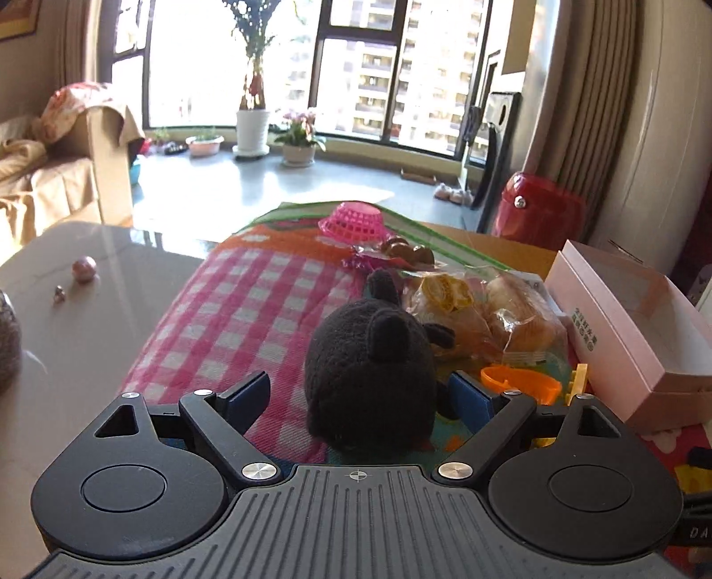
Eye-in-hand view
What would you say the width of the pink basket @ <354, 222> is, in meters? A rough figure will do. ~0.07 m
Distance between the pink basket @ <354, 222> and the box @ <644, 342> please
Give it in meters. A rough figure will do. ~0.29 m
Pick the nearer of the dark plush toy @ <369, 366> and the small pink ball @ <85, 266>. the dark plush toy
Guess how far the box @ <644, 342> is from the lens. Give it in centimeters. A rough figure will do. ~18 cm
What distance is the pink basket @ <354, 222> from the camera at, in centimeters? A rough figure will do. ~35 cm
